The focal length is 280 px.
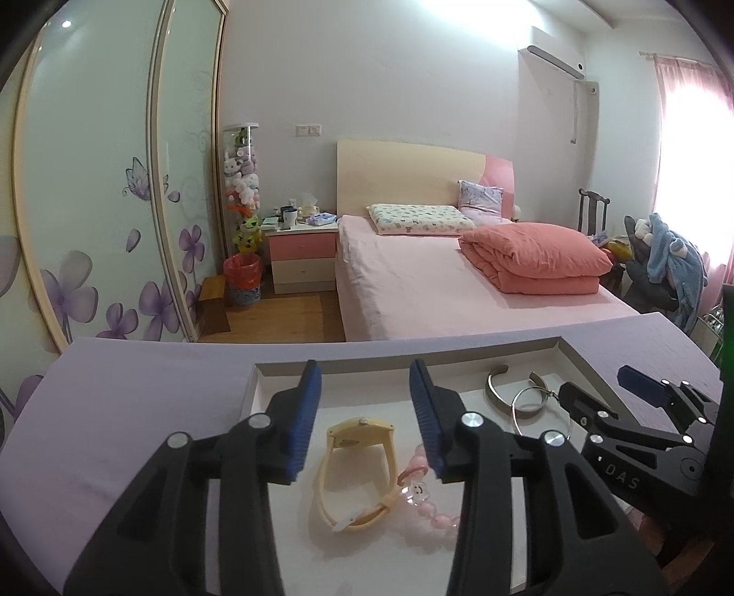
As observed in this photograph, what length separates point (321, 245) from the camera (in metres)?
1.760

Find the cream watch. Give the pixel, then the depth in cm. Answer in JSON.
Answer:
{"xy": [358, 463], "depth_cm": 17.9}

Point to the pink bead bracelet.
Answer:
[429,506]

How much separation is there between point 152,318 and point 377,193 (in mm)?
1637

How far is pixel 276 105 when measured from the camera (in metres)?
1.576

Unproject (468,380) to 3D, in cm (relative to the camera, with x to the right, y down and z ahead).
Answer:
(9.9, 7.8, 25.1)

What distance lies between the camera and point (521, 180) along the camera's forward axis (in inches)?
83.19

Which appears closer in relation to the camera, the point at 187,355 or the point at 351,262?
the point at 187,355

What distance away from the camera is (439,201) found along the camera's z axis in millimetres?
2030

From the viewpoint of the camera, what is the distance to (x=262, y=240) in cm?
183.3

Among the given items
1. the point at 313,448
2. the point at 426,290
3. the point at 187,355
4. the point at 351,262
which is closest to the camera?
the point at 313,448

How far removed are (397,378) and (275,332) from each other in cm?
138.7

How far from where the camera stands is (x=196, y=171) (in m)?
1.368

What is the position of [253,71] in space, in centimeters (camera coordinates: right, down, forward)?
(-81.0, -163.7, 140.1)

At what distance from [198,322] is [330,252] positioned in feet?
3.087

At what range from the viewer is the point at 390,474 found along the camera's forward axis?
157 millimetres

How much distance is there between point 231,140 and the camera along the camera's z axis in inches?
59.62

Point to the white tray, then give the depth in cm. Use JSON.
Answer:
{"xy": [474, 378], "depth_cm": 25.3}

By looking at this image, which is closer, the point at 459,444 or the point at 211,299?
the point at 459,444

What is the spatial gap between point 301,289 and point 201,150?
1192 mm
